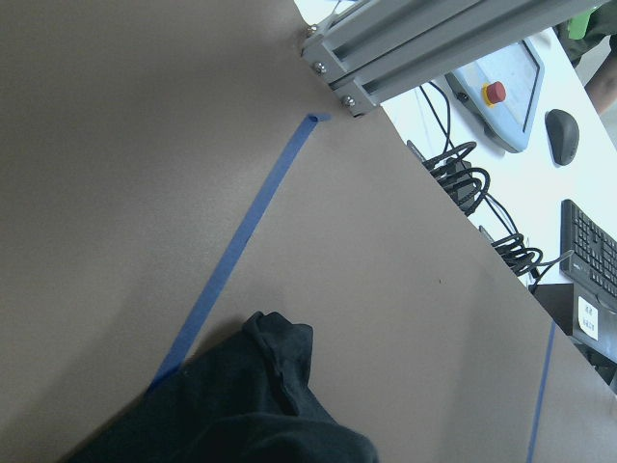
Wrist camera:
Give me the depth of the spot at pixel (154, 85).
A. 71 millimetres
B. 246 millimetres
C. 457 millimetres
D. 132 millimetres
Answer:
B.
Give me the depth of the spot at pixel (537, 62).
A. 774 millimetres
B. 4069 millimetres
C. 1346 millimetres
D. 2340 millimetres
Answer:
A.
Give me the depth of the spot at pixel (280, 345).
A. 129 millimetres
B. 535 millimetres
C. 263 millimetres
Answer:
C.
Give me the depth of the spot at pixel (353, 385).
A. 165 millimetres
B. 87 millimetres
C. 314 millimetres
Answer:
C.
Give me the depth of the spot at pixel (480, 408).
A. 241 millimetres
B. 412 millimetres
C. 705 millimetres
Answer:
B.
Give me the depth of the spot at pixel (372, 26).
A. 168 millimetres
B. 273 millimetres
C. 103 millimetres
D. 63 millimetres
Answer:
B.
